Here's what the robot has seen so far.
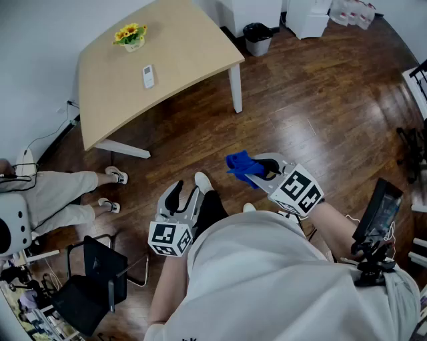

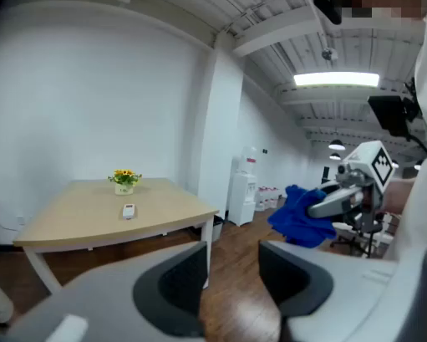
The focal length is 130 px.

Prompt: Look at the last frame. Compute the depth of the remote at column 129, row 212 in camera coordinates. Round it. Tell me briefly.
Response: Estimated at 49 cm.

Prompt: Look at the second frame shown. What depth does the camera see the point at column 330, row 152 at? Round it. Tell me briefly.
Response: Looks like 328 cm.

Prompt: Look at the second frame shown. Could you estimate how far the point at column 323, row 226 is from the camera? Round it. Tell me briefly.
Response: 14 cm, roughly.

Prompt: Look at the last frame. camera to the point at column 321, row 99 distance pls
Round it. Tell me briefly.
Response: Somewhere near 180 cm.

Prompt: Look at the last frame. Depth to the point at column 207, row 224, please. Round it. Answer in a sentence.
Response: The camera is 64 cm from the point at column 207, row 224.

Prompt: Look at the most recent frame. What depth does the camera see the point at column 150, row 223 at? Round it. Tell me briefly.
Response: Close to 46 cm.

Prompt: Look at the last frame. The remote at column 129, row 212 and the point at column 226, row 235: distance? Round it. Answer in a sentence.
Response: They're about 120 cm apart.

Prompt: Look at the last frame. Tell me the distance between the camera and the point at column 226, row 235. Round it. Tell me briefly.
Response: Somewhere near 140 cm.

